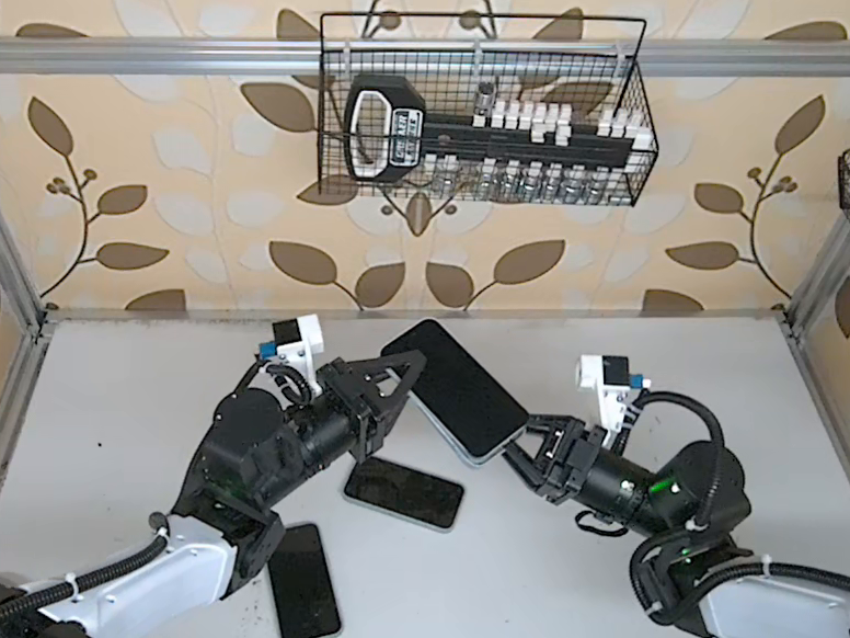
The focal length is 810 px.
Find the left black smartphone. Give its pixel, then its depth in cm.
(300, 576), 95.1 cm
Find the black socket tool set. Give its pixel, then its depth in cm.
(500, 149), 85.0 cm
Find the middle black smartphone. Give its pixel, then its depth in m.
(367, 474), 1.046 m
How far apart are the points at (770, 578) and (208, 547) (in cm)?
42.7
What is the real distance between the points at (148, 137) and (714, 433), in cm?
77.0
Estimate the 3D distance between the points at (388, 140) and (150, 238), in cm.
44.5
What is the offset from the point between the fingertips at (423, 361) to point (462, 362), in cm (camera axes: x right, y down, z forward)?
3.7, 0.1, -0.4
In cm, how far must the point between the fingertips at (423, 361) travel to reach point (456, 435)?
8.6
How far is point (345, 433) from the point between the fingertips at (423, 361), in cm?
11.1
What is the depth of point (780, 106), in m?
0.994
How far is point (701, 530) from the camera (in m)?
0.641
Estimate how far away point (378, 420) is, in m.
0.715
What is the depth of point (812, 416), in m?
1.113
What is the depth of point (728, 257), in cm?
117.5
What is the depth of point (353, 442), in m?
0.725
